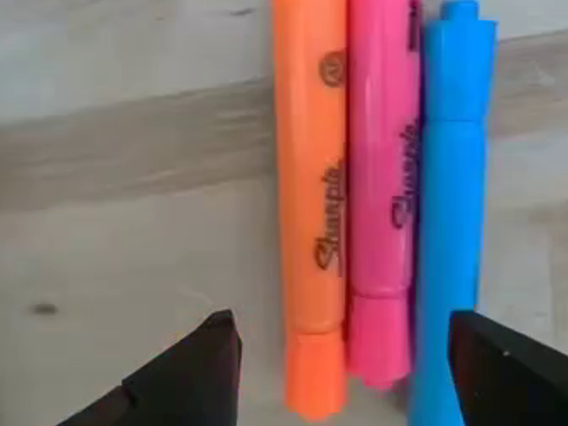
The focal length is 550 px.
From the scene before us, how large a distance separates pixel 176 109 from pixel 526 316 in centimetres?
11.7

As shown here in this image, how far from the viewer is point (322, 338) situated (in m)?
0.144

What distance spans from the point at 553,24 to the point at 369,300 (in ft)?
0.284

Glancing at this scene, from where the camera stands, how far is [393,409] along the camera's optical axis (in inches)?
6.55

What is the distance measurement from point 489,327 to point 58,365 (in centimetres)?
12.7

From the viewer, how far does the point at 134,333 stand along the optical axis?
6.31 inches

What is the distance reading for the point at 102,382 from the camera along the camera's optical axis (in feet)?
0.534

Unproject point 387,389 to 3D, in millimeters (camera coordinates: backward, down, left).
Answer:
(-164, 54, -32)

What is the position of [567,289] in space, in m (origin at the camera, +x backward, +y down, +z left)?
(-0.159, 0.023, -0.083)

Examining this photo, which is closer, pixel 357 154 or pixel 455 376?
pixel 455 376

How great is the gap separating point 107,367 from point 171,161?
6.6 cm

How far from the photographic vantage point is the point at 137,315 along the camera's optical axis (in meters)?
0.159

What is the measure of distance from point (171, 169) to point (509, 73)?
0.307 ft

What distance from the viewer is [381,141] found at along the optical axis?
13.4 cm

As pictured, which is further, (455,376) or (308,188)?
(308,188)

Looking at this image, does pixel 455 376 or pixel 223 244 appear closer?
pixel 455 376

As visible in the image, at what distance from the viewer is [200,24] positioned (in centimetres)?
14.3

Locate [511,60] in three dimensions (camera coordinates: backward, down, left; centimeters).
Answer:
(-14.5, -4.0, -6.0)

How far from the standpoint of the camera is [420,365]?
0.150 metres

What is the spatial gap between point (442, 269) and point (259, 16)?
0.264 feet

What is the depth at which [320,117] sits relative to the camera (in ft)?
0.436
